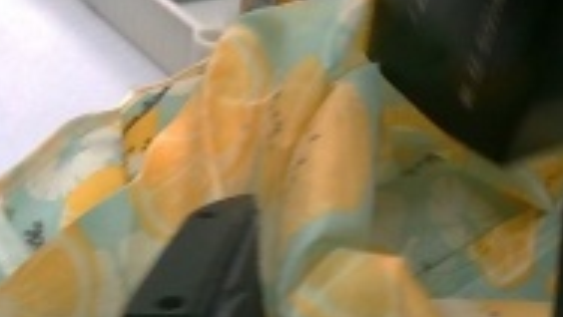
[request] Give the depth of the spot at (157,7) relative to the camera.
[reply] 29.4 centimeters
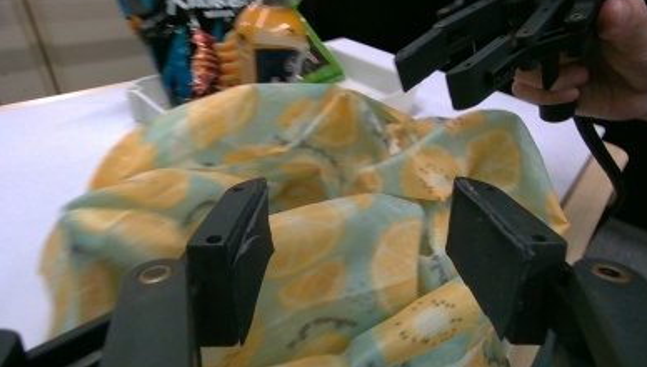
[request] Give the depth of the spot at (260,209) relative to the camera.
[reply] 9.2 centimeters
